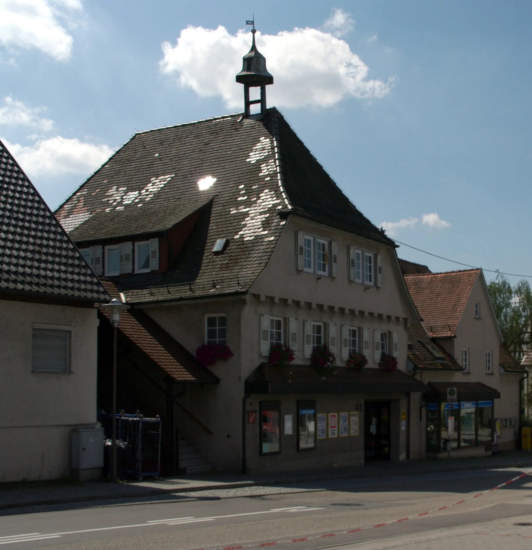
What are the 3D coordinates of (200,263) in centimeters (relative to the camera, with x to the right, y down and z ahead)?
(-207, -35, 2639)

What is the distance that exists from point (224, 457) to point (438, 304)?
1996 centimetres

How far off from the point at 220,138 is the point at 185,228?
555 cm

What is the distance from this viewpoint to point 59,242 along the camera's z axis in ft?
68.5

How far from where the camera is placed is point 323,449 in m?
27.7

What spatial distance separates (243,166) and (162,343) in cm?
773

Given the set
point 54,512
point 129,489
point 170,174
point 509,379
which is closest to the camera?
point 54,512

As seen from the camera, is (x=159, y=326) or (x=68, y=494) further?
(x=159, y=326)

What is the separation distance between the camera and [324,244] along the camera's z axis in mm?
28438

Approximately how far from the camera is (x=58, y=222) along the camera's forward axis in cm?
2105

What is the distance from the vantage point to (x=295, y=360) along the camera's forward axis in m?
26.7

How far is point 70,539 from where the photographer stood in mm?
11070

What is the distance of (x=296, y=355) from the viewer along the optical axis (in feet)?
87.5

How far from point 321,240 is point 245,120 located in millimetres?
6717

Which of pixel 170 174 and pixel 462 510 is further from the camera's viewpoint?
pixel 170 174

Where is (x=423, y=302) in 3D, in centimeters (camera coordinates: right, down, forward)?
(794, 138, 4206)

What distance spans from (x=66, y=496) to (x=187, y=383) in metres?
7.52

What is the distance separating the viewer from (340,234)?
29.2 meters

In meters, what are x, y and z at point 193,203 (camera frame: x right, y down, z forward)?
(-2.49, -2.47, 28.66)

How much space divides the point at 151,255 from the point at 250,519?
14630mm

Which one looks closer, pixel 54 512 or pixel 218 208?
pixel 54 512

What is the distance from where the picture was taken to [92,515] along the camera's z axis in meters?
14.1

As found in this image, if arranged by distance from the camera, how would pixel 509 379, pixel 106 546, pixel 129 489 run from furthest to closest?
pixel 509 379 > pixel 129 489 > pixel 106 546
